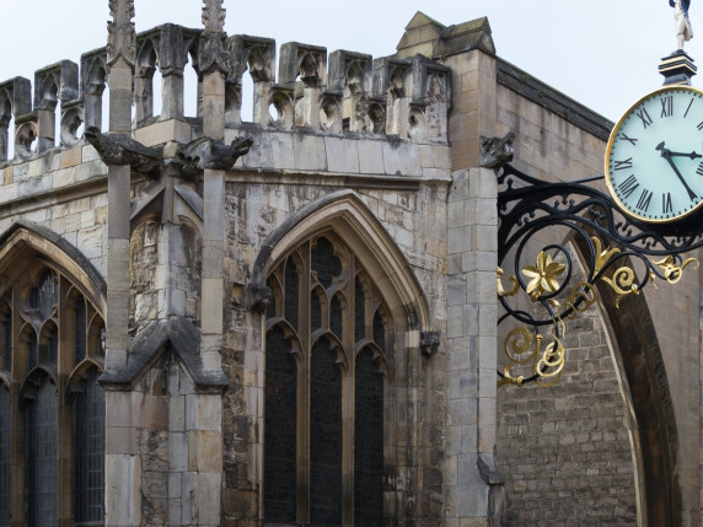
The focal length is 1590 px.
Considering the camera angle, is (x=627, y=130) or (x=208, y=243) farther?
(x=627, y=130)

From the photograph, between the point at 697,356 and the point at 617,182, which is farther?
the point at 697,356

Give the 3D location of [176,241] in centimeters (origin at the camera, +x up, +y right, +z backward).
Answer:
(19, -154, -1401)

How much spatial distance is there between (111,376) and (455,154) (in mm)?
5100

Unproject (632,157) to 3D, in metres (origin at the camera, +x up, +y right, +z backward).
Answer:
(1.08, 2.86, -16.23)

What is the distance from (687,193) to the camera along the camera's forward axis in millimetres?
15773

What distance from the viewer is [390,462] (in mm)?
16184

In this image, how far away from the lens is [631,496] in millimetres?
21913

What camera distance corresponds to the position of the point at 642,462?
70.9ft

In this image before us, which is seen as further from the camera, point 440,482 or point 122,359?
point 440,482

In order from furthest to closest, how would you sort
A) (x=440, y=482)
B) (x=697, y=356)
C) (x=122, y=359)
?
(x=697, y=356) → (x=440, y=482) → (x=122, y=359)

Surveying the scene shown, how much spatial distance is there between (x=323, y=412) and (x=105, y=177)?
323 cm

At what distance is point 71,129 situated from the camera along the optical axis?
1545 centimetres

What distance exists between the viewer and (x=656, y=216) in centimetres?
1596

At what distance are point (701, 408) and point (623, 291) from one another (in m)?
5.81

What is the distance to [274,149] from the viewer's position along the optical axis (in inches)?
597

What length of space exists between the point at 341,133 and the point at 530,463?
9046 mm

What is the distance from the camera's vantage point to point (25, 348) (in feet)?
52.8

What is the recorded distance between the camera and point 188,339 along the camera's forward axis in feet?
45.2

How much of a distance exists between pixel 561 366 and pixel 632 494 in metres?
5.90

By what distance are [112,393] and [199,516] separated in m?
1.28

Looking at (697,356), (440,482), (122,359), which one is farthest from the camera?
(697,356)

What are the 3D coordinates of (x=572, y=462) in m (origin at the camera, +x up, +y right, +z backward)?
(-2.85, 3.16, -22.70)
